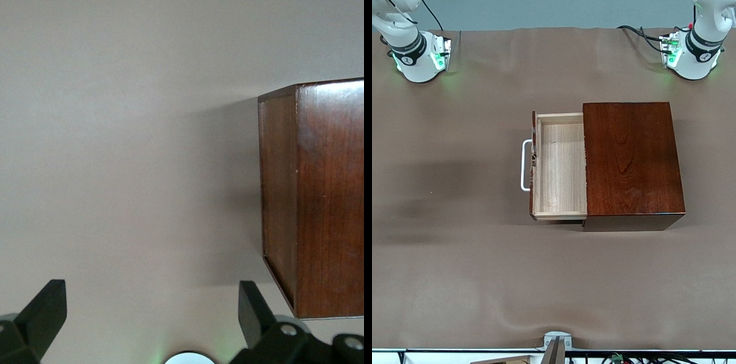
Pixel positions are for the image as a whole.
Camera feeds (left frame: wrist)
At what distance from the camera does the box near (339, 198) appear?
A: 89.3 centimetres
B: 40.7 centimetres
B
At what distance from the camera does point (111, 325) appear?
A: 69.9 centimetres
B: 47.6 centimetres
A
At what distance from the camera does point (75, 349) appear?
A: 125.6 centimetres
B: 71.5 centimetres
B
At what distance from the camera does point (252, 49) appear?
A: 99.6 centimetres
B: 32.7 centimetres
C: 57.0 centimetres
C
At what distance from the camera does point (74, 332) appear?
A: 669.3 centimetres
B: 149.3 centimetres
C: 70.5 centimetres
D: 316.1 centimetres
C
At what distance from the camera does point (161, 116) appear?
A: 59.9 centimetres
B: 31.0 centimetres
A
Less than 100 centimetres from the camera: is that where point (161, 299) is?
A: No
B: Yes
B
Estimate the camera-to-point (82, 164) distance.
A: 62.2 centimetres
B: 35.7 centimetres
A
